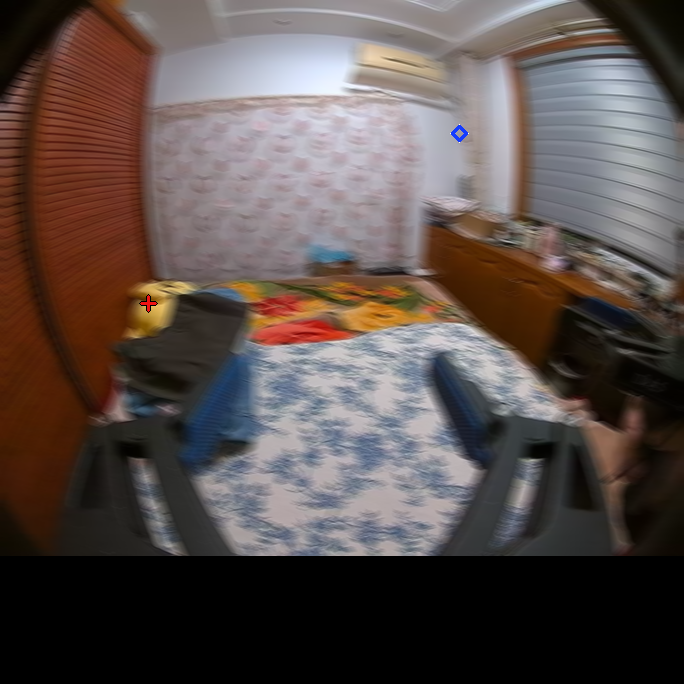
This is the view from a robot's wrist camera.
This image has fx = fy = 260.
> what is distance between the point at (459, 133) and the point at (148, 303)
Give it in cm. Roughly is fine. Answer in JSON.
{"estimate_cm": 260}
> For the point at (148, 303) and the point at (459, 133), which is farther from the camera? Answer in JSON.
{"estimate": "point at (459, 133)"}
